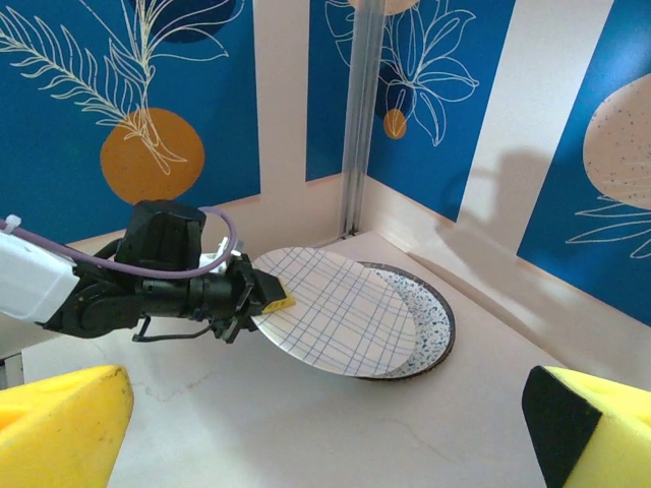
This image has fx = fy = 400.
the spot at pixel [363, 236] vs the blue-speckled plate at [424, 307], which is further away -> The spot at pixel [363, 236] is further away.
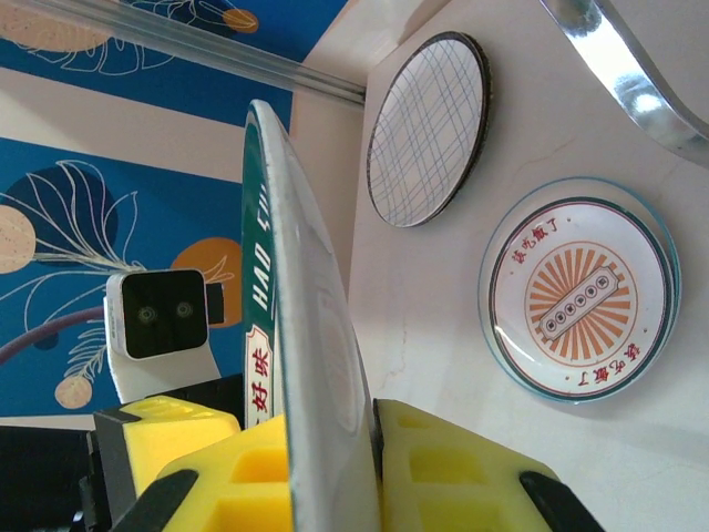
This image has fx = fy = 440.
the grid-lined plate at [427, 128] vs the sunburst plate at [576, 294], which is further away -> The grid-lined plate is further away.
